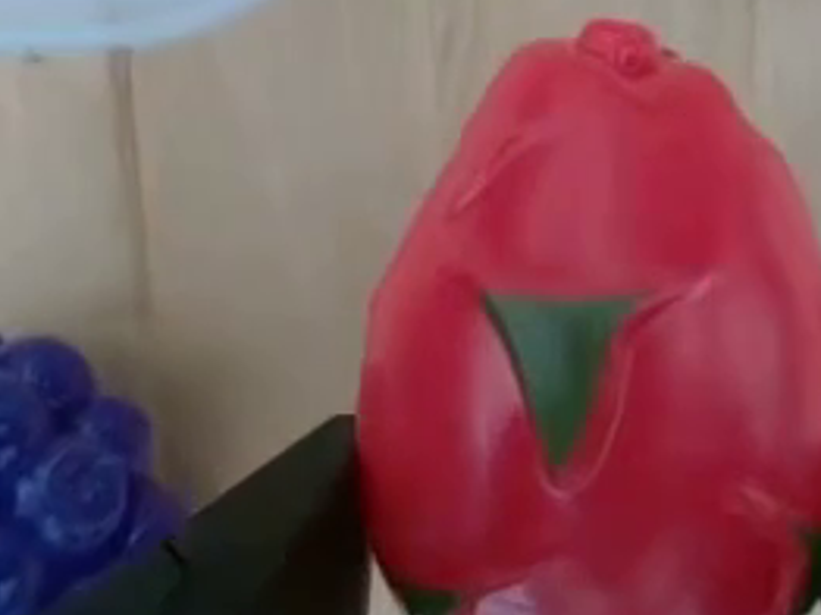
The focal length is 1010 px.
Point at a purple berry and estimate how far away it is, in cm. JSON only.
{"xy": [42, 359], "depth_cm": 13.6}
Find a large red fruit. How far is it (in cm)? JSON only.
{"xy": [606, 481], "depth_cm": 8.3}
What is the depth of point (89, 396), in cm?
13.9
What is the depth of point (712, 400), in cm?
8.4
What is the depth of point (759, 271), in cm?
8.7
